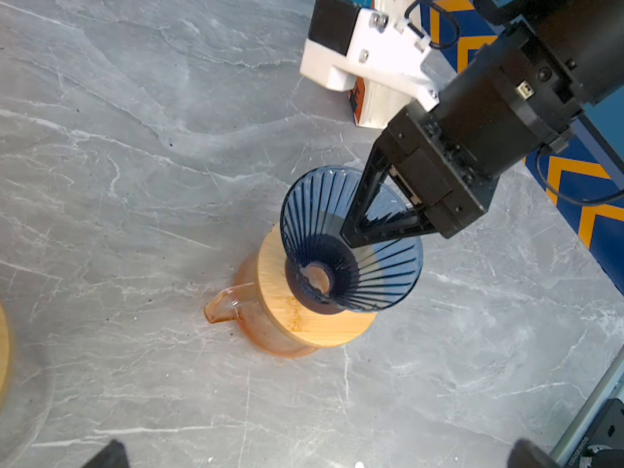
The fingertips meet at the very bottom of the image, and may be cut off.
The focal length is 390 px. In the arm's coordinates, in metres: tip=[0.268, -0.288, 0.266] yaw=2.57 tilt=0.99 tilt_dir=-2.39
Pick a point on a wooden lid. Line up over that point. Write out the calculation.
Wooden lid: at (318, 329)
Spot straight below the gripper: (202, 462)
Error right in the picture ≈ 0.057 m
Error up in the picture ≈ 0.077 m
Picture right, in the arm's axes = (cos(yaw), sin(yaw)) = (cos(2.57), sin(2.57)) = (-0.841, 0.541)
Picture up, in the arm's axes = (-sin(yaw), cos(yaw)) = (-0.541, -0.841)
Move = error right × picture right + error up × picture up = 0.057 × (-0.841, 0.541) + 0.077 × (-0.541, -0.841) = (-0.090, -0.034) m
Goal = tip + move = (0.268, -0.288) + (-0.090, -0.034) = (0.178, -0.322) m
Distance to move = √((-0.090)² + (-0.034)²) = 0.096 m
Lined up already (within 0.02 m)? 0.096 ≥ 0.02, so no
